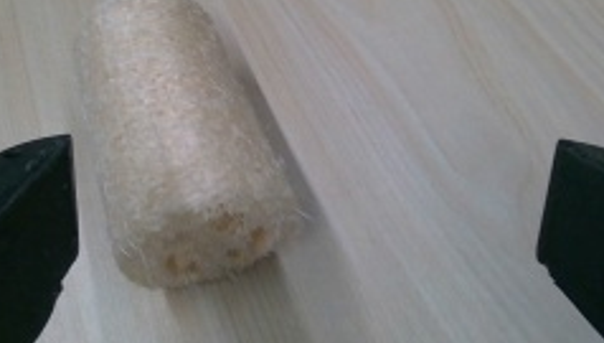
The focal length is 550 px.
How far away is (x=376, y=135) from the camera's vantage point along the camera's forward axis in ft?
0.617

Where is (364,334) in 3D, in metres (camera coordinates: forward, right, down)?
(0.159, 0.017, 0.044)

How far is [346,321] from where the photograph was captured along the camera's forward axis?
0.160 meters

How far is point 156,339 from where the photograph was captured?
6.16 inches

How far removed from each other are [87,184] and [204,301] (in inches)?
2.20

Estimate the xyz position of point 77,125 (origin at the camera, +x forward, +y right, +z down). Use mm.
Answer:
(188, -79, -16)

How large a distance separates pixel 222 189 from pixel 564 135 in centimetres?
12.4

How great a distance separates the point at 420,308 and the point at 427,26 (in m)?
0.106

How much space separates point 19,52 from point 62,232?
0.152m

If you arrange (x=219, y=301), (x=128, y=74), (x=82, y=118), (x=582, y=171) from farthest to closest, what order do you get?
(x=82, y=118), (x=219, y=301), (x=128, y=74), (x=582, y=171)

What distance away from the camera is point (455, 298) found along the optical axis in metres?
0.164

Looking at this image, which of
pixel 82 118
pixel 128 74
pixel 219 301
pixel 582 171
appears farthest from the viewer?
pixel 82 118

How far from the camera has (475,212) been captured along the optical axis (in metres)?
0.176

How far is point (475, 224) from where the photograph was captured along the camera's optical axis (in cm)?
17.4

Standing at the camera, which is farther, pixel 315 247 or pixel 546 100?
pixel 546 100

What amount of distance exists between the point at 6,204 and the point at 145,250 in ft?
0.209

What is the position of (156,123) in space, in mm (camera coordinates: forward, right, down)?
(132, -36, -12)

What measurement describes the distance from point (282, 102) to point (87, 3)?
0.095 m

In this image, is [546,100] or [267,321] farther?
[546,100]

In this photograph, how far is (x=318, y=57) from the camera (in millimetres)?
203

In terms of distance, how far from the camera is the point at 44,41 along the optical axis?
0.205 m

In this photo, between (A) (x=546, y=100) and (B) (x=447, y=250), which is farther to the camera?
(A) (x=546, y=100)

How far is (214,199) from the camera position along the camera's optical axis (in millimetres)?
123
